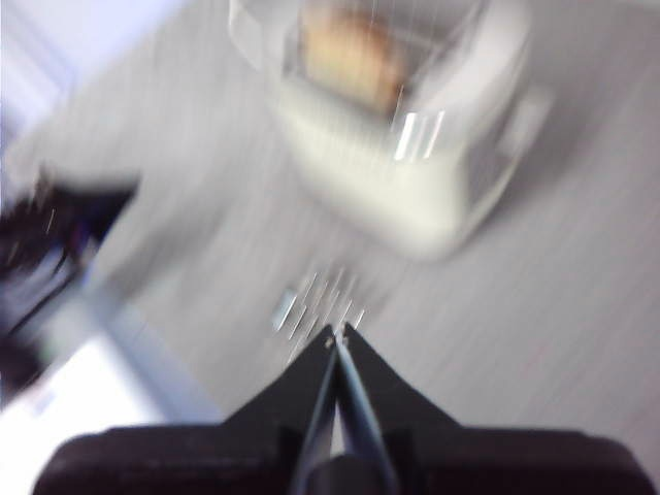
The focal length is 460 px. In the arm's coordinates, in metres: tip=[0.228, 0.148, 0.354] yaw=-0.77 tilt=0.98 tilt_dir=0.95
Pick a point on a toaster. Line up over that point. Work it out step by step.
Toaster: pixel (413, 155)
Where the gripper would land: below the image
Gap right in the image ≈ 0.026 m
Gap up in the image ≈ 0.243 m
Image right, in the arm's axes = (cos(yaw), sin(yaw)) = (cos(-0.77), sin(-0.77)) = (0.718, -0.696)
Image up, in the arm's axes = (-sin(yaw), cos(yaw)) = (0.696, 0.718)
Move = gap right × image right + gap up × image up = 0.026 × (0.718, -0.696) + 0.243 × (0.696, 0.718) = (0.188, 0.156) m
Target = tip + move = (0.228, 0.148) + (0.188, 0.156) = (0.416, 0.304) m
Distance to move = √(0.188² + 0.156²) = 0.244 m
Already lined up (within 0.02 m)? 0.244 ≥ 0.02, so no
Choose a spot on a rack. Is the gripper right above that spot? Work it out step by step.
Rack: pixel (320, 293)
Where the gripper would land: below the image
Gap right in the image ≈ -0.094 m
Gap up in the image ≈ 0.211 m
Image right, in the arm's axes = (cos(yaw), sin(yaw)) = (cos(-0.77), sin(-0.77)) = (0.718, -0.696)
Image up, in the arm's axes = (-sin(yaw), cos(yaw)) = (0.696, 0.718)
Move = gap right × image right + gap up × image up = -0.094 × (0.718, -0.696) + 0.211 × (0.696, 0.718) = (0.079, 0.217) m
Target = tip + move = (0.228, 0.148) + (0.079, 0.217) = (0.307, 0.365) m
Distance to move = √(0.079² + 0.217²) = 0.231 m
Lined up (within 0.02 m)? 0.231 ≥ 0.02, so no
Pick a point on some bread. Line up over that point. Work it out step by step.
Bread: pixel (351, 58)
Where the gripper would land: below the image
Gap right in the image ≈ -0.022 m
Gap up in the image ≈ 0.348 m
Image right, in the arm's axes = (cos(yaw), sin(yaw)) = (cos(-0.77), sin(-0.77)) = (0.718, -0.696)
Image up, in the arm's axes = (-sin(yaw), cos(yaw)) = (0.696, 0.718)
Move = gap right × image right + gap up × image up = -0.022 × (0.718, -0.696) + 0.348 × (0.696, 0.718) = (0.226, 0.265) m
Target = tip + move = (0.228, 0.148) + (0.226, 0.265) = (0.454, 0.413) m
Distance to move = √(0.226² + 0.265²) = 0.348 m
Already lined up (within 0.02 m)? 0.348 ≥ 0.02, so no
